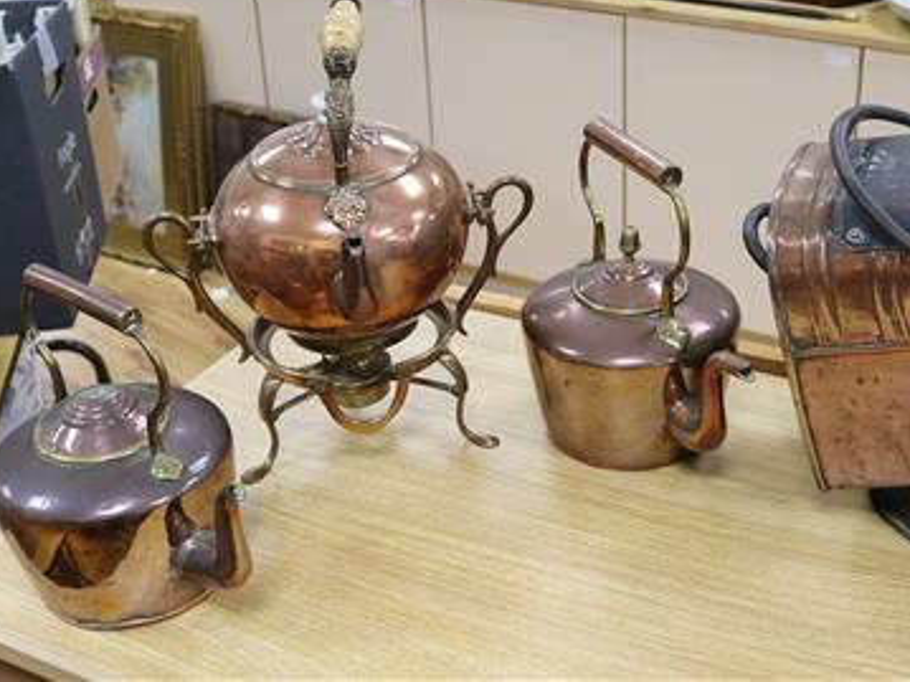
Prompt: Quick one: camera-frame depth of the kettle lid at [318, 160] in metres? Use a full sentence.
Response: Measured from the camera, the kettle lid at [318, 160] is 1.54 m away.

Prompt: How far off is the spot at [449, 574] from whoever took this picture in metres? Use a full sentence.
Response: Relative to the camera, the spot at [449, 574] sits at a depth of 1.59 m.

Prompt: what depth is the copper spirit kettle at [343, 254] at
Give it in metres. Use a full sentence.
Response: The range from the camera to the copper spirit kettle at [343, 254] is 1.51 m.

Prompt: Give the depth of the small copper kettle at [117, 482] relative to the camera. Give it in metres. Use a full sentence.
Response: Along the camera's viewing axis, the small copper kettle at [117, 482] is 1.47 m out.

